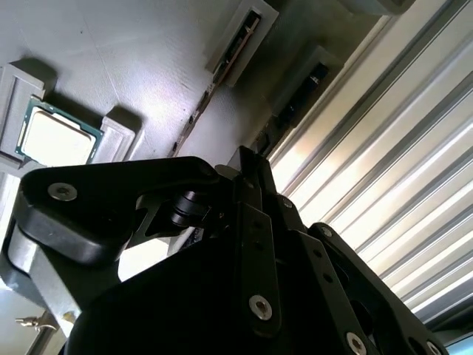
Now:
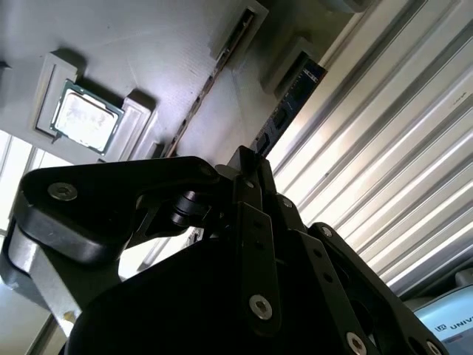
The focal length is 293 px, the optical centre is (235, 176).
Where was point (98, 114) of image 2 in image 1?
[72, 136]
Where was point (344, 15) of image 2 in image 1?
[368, 19]
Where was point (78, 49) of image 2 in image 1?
[46, 58]
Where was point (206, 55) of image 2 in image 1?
[201, 66]
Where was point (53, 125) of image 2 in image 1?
[19, 148]
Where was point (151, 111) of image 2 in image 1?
[136, 132]
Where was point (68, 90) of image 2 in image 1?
[34, 108]
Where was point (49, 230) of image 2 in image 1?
on the gripper
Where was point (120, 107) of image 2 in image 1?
[99, 128]
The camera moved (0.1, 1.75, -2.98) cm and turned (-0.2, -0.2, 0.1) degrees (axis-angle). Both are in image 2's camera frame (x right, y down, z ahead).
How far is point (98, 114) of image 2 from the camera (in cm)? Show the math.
In image 1: (72, 136)
Lens distortion: small
Corrected for the turn = (72, 136) rotated by (0.2, 0.2, -0.1) degrees = (73, 135)
Shift in x = 73 - 98 = -25 px
Pixels from centre = 73 - 235 = -162 px
Depth = (focal length × move right - pixels from centre × move ahead) / shift = (293 × 0.1 - (-162) × (-2.98)) / (-25) = (29.3 - 482.76) / (-25) = -453.46 / (-25) = 18.1 cm
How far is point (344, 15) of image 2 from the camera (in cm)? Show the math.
In image 1: (368, 19)
Lens distortion: small
Corrected for the turn = (368, 19) rotated by (0.2, 0.2, -0.1) degrees = (369, 17)
Shift in x = 369 - 344 = 25 px
Pixels from centre = 369 - 235 = 134 px
Depth = (focal length × move right - pixels from centre × move ahead) / shift = (293 × 0.1 - 134 × (-2.98)) / 25 = (29.3 - (-399.32)) / 25 = 428.62 / 25 = 17.1 cm
